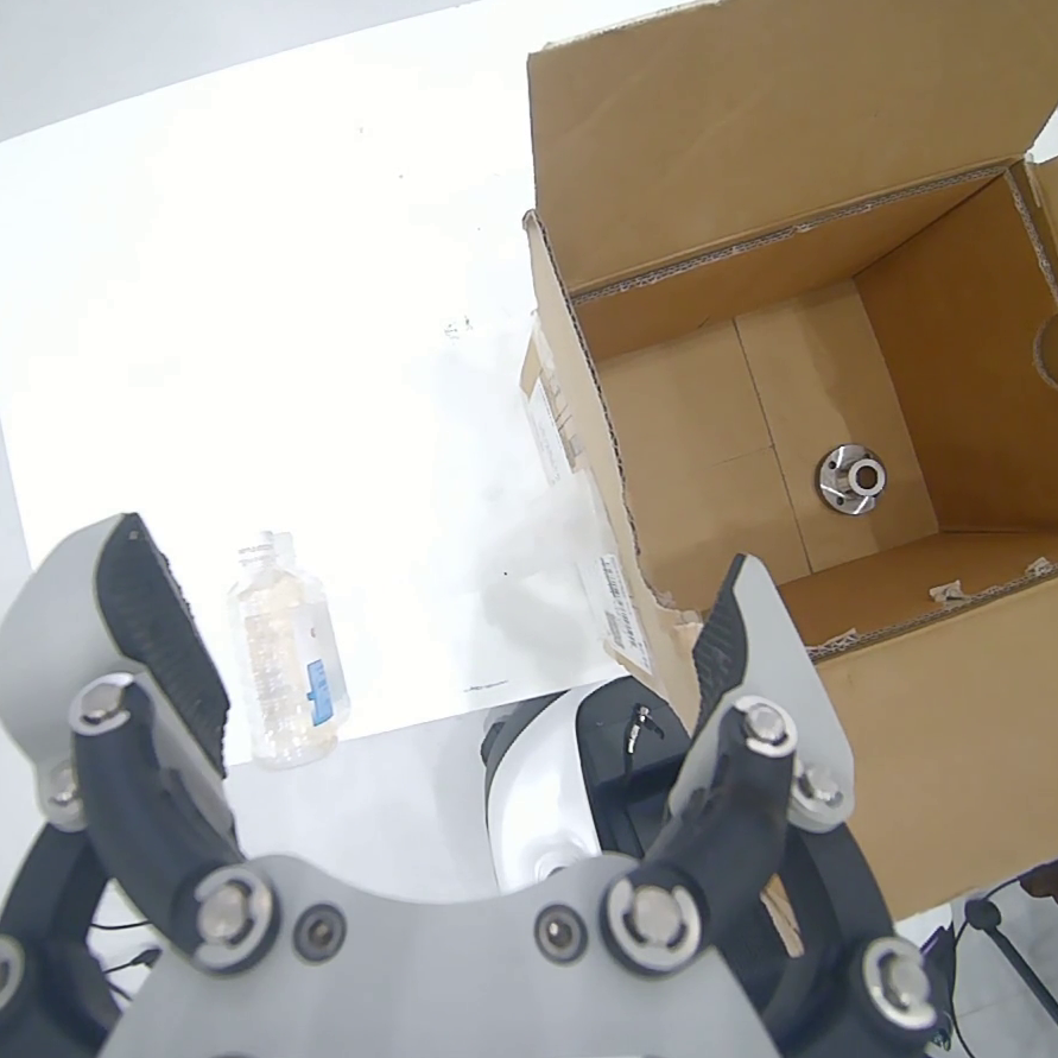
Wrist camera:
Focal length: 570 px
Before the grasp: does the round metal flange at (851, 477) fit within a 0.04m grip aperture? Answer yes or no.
no
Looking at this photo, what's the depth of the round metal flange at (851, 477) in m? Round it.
approx. 0.44m
